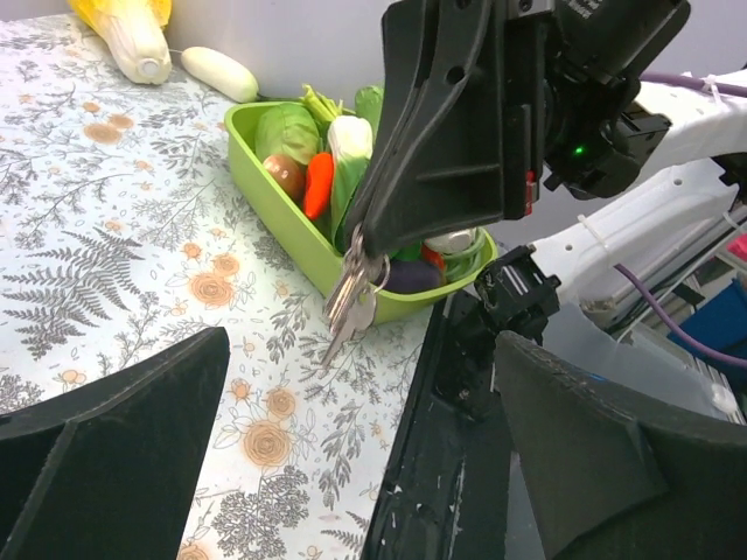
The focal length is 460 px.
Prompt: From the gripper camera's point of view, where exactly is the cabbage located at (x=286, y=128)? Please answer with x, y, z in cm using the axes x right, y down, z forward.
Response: (-9.8, -19.6, 57.6)

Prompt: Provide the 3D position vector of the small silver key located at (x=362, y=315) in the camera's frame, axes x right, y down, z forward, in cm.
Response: (-0.1, 1.2, 17.0)

